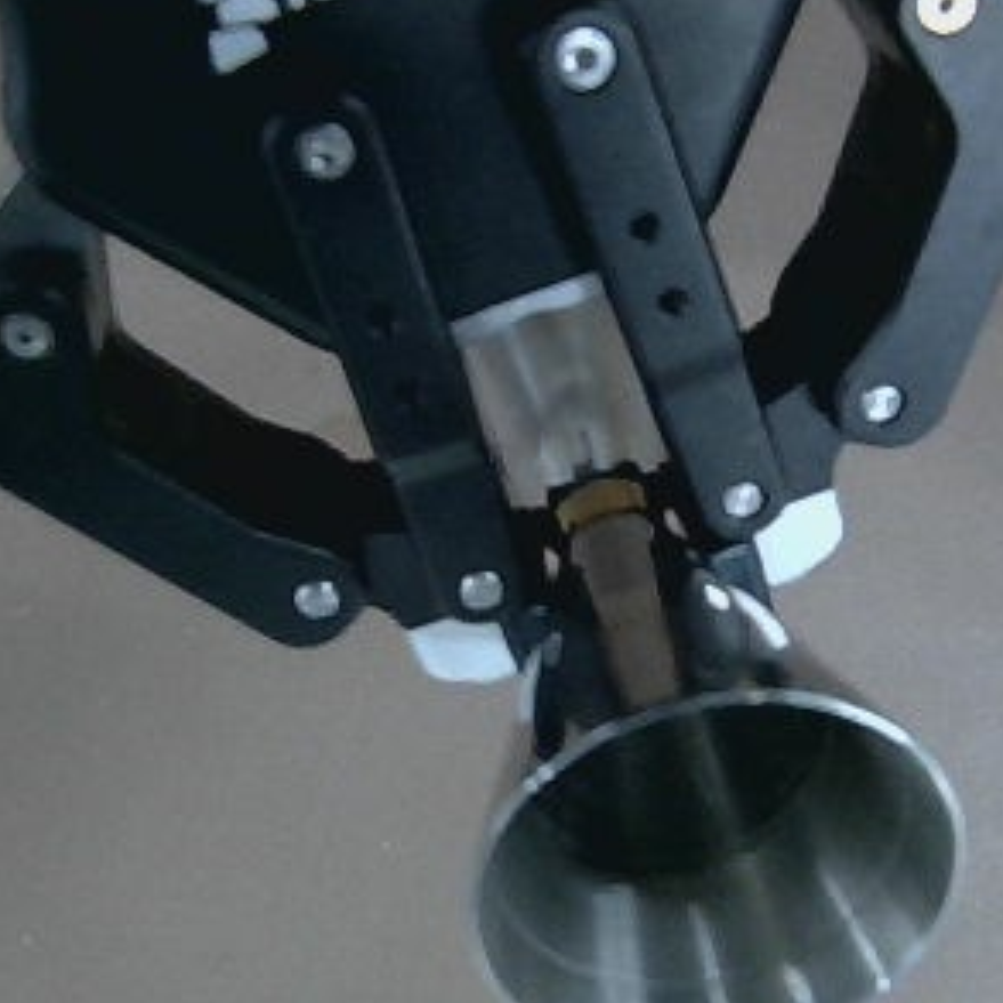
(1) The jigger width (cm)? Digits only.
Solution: 4.5
